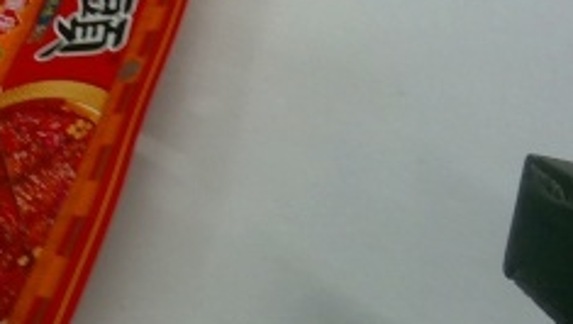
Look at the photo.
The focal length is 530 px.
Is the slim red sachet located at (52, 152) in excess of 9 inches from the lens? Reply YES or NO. NO
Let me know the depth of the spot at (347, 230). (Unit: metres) 0.159 metres
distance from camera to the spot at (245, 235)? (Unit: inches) 6.1 inches
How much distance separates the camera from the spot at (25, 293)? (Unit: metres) 0.111 metres
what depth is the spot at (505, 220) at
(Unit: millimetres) 164 millimetres
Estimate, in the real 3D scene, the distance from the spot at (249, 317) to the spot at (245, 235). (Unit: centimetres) 2.4 centimetres
